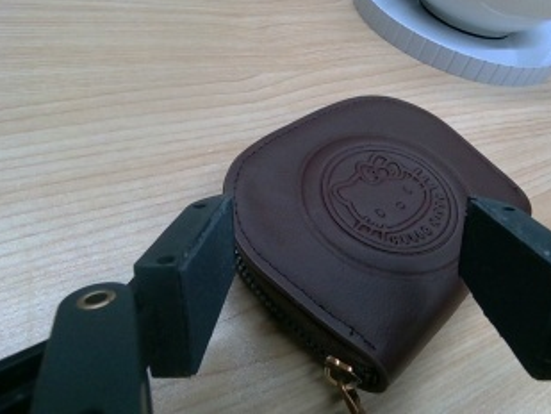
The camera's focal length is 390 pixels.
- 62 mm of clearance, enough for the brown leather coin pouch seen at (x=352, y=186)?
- no
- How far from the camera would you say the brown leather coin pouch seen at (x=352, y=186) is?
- About 135 mm from the camera.
